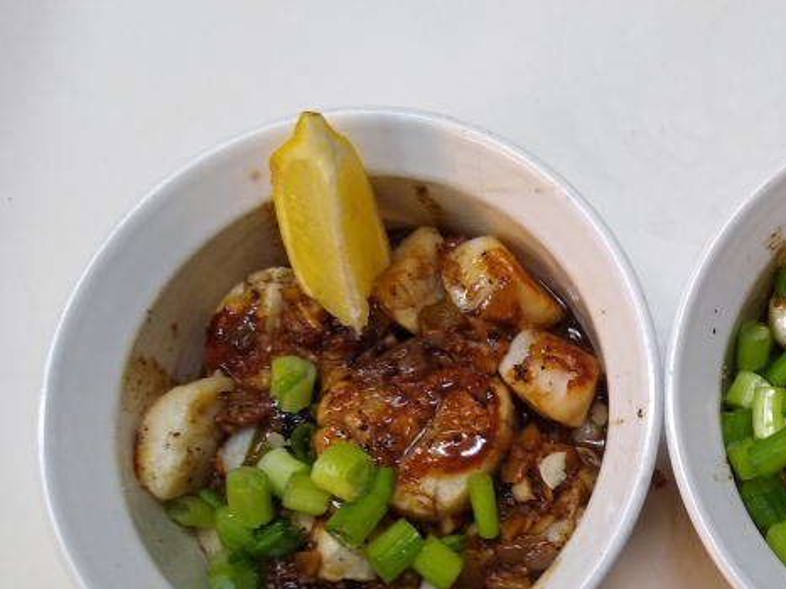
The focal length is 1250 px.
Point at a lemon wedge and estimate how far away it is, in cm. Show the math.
Location: (329, 218)
Edge pixels: (302, 113), (356, 328)
Apparent size = √((356 − 302)² + (328 − 113)²) = 222 px
Physical size ≈ 5.8 cm
Distance = focal length × physical size ÷ apparent size = 1250 × 5.8 ÷ 222 = 32.7 cm
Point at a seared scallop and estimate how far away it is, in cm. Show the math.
Location: (454, 451)
Edge pixels: (407, 515), (505, 387)
Apparent size = √((505 − 407)² + (515 − 387)²) = 161 px
Physical size ≈ 4.3 cm
Distance = focal length × physical size ÷ apparent size = 1250 × 4.3 ÷ 161 = 33.4 cm
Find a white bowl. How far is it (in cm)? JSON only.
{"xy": [167, 336], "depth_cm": 35.0}
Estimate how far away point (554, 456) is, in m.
0.339
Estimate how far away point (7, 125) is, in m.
0.420
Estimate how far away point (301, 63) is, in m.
0.414
